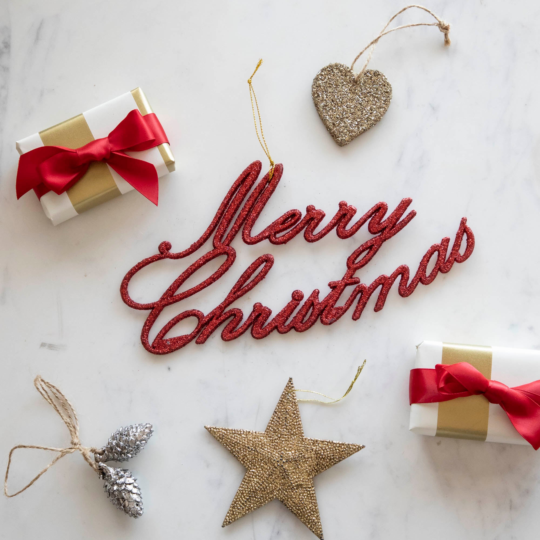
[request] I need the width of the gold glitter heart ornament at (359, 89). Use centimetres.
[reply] I'd say 4.2 centimetres.
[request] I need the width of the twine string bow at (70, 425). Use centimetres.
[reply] I'd say 4.6 centimetres.
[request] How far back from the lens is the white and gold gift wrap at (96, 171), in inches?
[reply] Depth: 16.0 inches.
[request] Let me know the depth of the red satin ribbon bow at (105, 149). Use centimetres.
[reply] 39.8 centimetres or so.
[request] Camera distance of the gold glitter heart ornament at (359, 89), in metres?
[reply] Close to 0.417 metres.
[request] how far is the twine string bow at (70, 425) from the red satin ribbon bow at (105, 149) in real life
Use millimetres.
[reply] About 153 millimetres, straight-line.
